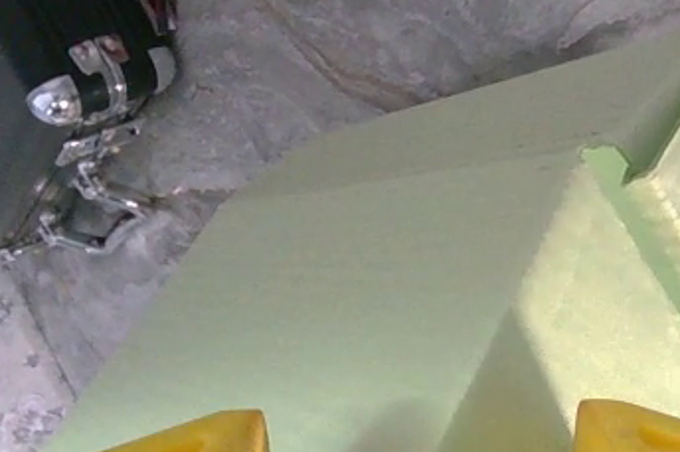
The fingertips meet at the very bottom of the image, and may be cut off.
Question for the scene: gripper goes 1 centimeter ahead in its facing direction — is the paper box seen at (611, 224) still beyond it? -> Yes.
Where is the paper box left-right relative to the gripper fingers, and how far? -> 2.9 centimeters to the right.
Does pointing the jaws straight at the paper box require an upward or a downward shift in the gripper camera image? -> Up.
